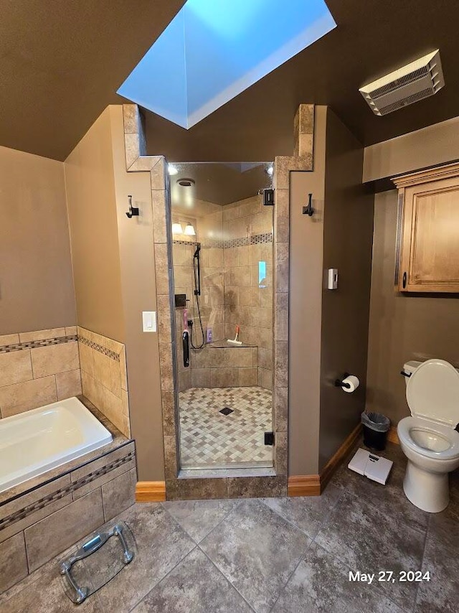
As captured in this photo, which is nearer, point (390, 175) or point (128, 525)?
point (128, 525)

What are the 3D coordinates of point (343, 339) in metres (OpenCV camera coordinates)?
(0.90, 0.26, 2.00)

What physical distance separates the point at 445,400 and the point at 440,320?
0.62m

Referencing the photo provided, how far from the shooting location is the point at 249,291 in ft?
10.5

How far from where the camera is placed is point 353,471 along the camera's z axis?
201 centimetres

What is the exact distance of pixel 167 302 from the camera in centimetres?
165

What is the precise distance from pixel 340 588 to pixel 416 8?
2.55 m

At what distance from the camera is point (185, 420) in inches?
98.1

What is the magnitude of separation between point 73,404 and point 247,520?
1.62 m

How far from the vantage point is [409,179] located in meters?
1.91

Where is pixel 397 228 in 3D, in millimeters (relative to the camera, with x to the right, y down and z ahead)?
(1378, -638, 2094)

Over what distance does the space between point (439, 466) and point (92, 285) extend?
2.64 metres

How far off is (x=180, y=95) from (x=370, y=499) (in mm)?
2962

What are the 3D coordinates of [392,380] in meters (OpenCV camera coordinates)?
(1.50, 0.68, 2.35)

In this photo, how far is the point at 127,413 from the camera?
1730 mm

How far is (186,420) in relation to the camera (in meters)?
2.49

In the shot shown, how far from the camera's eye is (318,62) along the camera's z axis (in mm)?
1233

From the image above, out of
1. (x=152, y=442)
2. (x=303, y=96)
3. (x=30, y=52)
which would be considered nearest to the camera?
(x=30, y=52)

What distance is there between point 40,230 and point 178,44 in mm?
1671

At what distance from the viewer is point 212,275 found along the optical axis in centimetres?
333

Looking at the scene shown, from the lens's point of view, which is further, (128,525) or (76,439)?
(76,439)

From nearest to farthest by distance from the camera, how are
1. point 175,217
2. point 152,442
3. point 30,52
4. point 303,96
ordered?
point 30,52 → point 303,96 → point 152,442 → point 175,217
